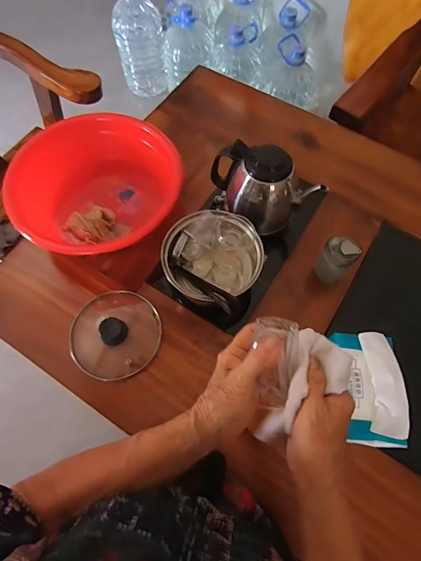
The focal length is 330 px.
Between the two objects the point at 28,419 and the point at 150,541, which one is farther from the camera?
the point at 28,419

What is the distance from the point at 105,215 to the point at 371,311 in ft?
1.688

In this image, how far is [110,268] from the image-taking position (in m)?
0.638

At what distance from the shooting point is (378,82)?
0.958m

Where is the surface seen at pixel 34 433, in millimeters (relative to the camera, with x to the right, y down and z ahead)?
(-590, 512, 1120)

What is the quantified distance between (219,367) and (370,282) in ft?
1.263

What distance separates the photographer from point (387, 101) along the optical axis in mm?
1201

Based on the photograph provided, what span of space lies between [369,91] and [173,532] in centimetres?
109.5

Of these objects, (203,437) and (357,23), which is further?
(357,23)

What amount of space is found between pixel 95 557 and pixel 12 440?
1110mm

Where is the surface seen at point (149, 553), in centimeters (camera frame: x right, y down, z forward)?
(-4.4, 19.6, 24.0)

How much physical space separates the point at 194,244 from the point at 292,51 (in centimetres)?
116.0

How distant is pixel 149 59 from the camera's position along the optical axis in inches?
66.76

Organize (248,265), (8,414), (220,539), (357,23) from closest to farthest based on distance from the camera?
(220,539) < (248,265) < (8,414) < (357,23)

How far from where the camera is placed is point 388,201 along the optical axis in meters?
0.695

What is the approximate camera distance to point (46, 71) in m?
0.948

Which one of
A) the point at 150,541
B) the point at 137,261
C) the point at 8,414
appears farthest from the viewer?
the point at 8,414

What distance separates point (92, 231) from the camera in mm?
607

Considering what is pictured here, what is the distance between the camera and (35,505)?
0.291 metres

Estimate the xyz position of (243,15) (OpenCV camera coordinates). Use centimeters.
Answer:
(14.6, -118.5, 149.4)

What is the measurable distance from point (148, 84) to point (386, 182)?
5.246 ft

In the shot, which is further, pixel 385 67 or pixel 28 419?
pixel 28 419

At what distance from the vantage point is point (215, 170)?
2.081 ft
